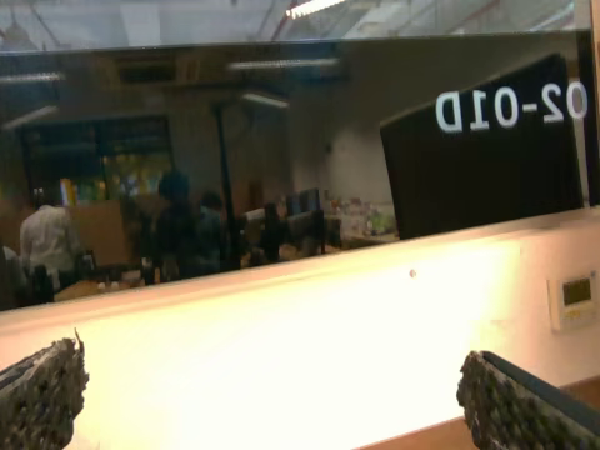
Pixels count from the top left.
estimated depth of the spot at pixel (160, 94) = 29.8 in.
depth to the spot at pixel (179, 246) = 30.1 in.
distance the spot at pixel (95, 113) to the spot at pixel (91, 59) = 4.0 in.
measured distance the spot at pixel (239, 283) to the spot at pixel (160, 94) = 15.2 in.
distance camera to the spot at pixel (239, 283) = 29.2 in.
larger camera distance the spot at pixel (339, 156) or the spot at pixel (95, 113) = The spot at pixel (339, 156).
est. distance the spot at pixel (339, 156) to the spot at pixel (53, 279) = 23.4 in.
